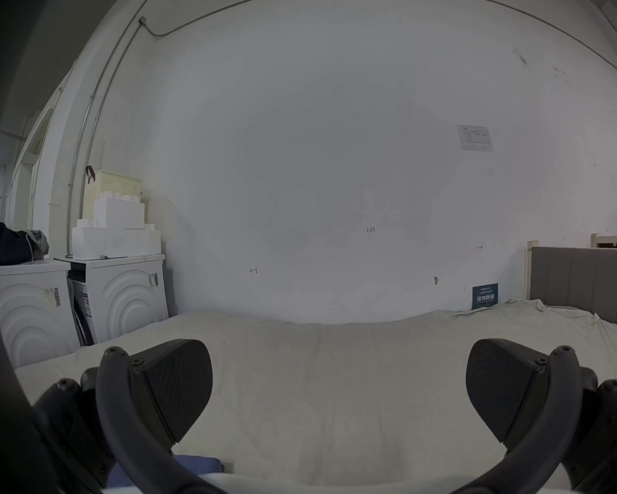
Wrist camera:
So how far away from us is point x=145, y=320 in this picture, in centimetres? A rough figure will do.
That's 107 centimetres.

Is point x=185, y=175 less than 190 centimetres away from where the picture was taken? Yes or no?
Yes.

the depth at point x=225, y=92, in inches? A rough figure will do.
Looks like 50 inches.

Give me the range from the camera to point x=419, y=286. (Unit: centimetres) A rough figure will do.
The camera is 108 centimetres from point x=419, y=286.

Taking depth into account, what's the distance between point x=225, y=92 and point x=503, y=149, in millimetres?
About 1831 millimetres, straight-line.

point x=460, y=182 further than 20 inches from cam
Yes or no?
Yes.

